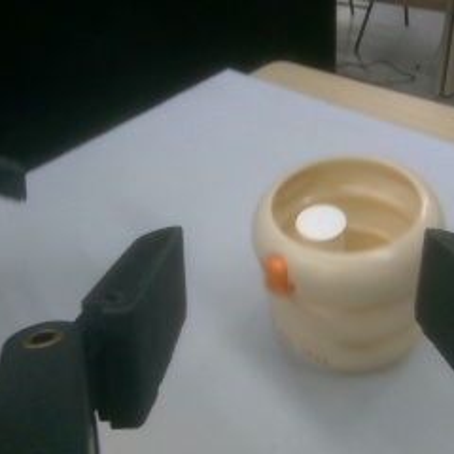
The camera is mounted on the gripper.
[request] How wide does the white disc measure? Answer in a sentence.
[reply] The real-world width of the white disc is close to 0.026 metres.
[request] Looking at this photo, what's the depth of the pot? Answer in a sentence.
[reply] The distance between the lens and the pot is 0.187 metres.
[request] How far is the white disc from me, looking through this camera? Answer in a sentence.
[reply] The z-distance from the camera to the white disc is 0.218 metres.
